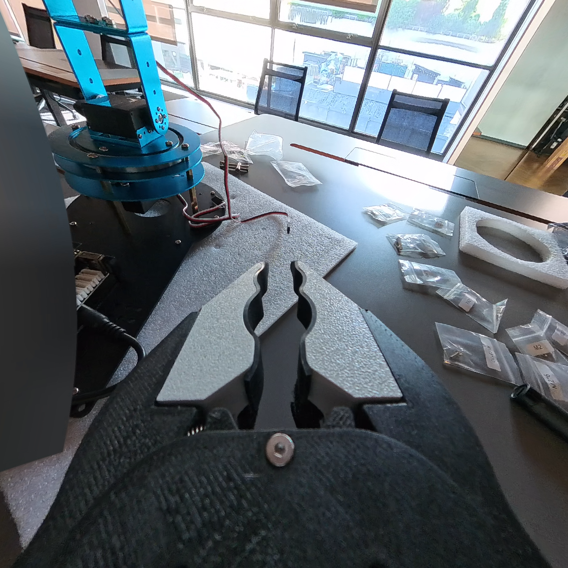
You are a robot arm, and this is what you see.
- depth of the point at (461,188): 45.0 cm
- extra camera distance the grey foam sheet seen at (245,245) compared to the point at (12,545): 15.0 cm
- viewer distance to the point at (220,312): 9.4 cm
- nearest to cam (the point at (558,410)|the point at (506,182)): the point at (558,410)
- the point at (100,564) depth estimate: 3.7 cm
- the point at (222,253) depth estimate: 24.1 cm
